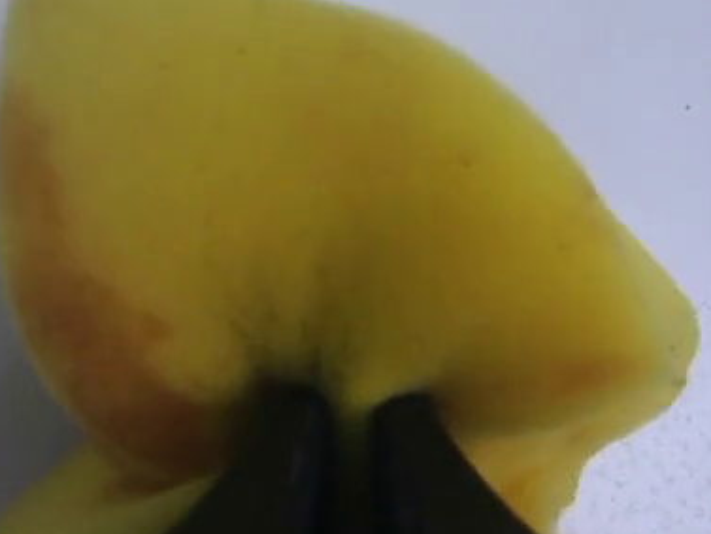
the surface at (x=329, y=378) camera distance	12 centimetres
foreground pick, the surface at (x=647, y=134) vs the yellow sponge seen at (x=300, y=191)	The yellow sponge seen at (x=300, y=191)
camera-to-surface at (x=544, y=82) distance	22 centimetres
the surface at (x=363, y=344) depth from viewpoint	13 centimetres
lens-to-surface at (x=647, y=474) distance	21 centimetres
